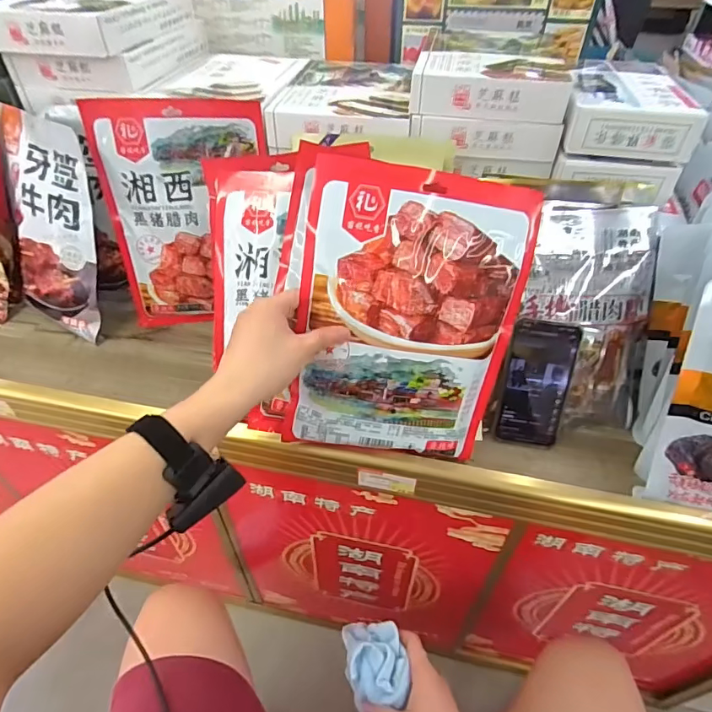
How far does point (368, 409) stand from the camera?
0.508m

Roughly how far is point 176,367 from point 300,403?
261mm

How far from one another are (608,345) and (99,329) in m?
0.695

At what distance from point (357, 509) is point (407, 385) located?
0.259 metres

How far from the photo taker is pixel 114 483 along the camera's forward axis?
0.366 metres

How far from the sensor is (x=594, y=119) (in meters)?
0.523

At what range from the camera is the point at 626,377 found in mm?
568

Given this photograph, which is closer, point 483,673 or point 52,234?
point 52,234

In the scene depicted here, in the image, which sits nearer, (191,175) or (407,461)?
(407,461)

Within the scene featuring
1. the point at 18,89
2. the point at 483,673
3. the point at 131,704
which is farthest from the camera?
the point at 483,673

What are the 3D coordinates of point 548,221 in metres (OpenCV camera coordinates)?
(0.226, -0.158, 0.555)

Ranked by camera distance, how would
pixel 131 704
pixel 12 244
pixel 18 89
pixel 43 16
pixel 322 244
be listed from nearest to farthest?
pixel 322 244 < pixel 131 704 < pixel 43 16 < pixel 18 89 < pixel 12 244

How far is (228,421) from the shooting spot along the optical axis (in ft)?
1.321

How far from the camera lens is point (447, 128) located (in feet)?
1.892

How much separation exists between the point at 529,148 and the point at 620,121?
9.9 cm

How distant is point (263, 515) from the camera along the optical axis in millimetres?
1126

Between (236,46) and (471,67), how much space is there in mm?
485

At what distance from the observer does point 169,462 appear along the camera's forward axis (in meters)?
0.369

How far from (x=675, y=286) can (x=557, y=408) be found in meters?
0.192

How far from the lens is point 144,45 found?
0.638 m

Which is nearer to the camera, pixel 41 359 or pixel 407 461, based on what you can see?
pixel 407 461

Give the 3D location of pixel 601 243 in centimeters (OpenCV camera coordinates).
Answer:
(27.7, -12.7, 53.4)

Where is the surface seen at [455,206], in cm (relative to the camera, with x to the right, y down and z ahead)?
(9.4, -14.0, 44.3)
